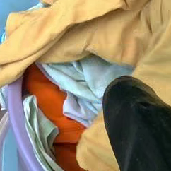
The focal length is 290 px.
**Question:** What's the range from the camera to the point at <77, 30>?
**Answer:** 25.9 centimeters

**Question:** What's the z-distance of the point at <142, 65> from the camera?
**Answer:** 21.0 centimeters

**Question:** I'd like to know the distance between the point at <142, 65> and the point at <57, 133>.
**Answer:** 9.8 centimeters

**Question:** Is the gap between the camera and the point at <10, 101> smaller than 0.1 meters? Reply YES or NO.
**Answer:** NO

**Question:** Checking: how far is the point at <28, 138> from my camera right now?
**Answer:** 24.2 centimeters

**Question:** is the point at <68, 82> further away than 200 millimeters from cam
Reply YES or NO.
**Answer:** YES

